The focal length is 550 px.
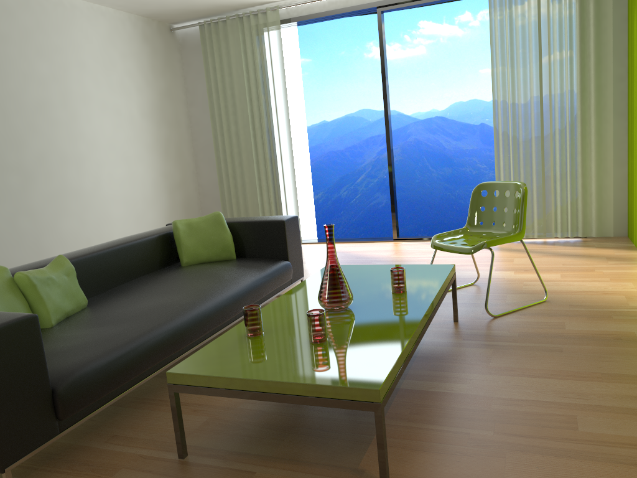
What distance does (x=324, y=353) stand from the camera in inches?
80.6

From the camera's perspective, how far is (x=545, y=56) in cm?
501

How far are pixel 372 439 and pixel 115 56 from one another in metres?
4.85

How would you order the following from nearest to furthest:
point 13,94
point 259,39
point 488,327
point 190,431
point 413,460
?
1. point 413,460
2. point 190,431
3. point 488,327
4. point 13,94
5. point 259,39

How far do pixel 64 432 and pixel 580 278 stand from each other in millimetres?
3417

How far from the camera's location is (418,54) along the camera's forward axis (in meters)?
11.4

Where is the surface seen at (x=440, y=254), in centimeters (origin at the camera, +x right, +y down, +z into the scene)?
(114, 14, 516)

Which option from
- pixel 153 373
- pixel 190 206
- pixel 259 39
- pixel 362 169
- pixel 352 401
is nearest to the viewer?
pixel 352 401

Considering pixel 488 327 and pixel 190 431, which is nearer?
pixel 190 431

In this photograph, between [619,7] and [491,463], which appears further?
[619,7]

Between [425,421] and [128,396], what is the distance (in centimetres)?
143

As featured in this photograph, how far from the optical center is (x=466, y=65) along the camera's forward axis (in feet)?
36.7

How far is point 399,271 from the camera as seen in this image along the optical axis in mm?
2726

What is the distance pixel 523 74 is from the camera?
5.11 meters

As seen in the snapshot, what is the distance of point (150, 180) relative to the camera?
5963 millimetres

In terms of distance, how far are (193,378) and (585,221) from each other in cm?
438

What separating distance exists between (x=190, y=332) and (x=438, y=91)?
994cm

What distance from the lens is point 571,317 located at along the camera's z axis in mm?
3177

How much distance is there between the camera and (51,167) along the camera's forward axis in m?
4.77

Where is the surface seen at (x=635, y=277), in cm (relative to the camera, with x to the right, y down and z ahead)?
(220, 27, 382)

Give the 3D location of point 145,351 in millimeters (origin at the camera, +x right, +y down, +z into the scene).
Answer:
(-756, 492, 2417)

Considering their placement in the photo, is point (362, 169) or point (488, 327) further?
point (362, 169)

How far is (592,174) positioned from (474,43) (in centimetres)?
689
